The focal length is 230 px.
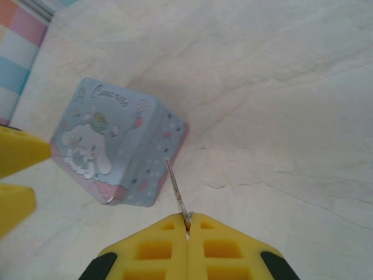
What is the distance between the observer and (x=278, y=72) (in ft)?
0.866

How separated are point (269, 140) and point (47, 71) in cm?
62.0

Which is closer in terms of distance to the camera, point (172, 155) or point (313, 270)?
point (313, 270)

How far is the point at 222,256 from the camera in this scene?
74 mm

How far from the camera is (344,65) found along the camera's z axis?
22.9 cm

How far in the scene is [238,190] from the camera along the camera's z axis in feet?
0.806

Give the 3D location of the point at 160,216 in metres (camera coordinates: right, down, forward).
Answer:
(-0.028, 0.094, 0.287)

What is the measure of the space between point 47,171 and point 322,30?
20.08 inches

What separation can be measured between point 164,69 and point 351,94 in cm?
25.5

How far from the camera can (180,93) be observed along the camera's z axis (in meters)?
0.334

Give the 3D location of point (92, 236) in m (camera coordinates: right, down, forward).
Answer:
(-0.134, 0.142, 0.337)

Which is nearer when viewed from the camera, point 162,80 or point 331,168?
point 331,168

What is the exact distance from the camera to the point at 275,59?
0.271 m

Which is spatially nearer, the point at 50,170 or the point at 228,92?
the point at 228,92

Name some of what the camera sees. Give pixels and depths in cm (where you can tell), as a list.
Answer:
- key (176, 189)
- pale blue cartoon tin (111, 145): 26.2 cm

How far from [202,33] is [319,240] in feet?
1.004

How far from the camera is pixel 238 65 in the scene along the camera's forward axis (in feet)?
0.970

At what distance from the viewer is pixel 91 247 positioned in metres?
0.331
